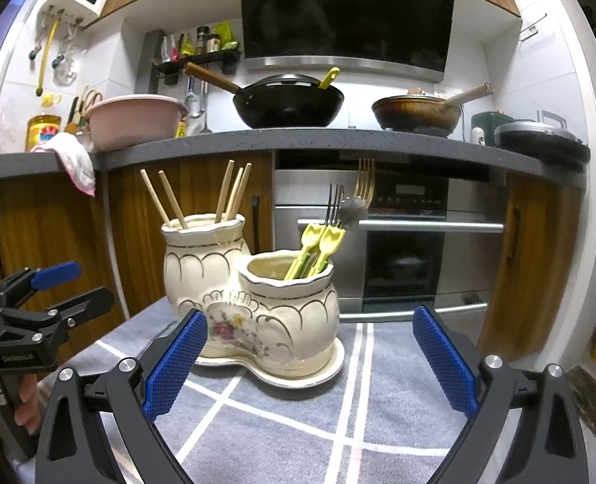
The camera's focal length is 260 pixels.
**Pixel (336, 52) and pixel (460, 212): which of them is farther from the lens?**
pixel (336, 52)

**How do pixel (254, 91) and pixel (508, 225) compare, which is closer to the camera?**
pixel (508, 225)

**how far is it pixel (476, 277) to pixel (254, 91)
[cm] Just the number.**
78.3

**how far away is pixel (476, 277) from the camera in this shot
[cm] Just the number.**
54.8

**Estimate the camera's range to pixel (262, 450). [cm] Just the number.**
14.8

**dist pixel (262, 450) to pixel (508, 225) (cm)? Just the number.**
70.7

